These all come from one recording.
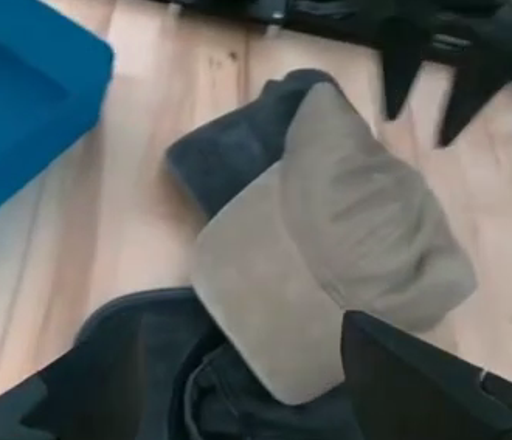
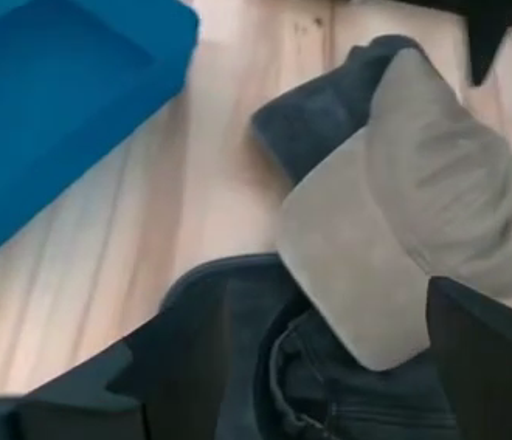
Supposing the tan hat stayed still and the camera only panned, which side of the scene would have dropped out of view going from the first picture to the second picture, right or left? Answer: Right.
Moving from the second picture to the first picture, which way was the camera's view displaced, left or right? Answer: Right.
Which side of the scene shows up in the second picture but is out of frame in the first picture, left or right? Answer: Left.
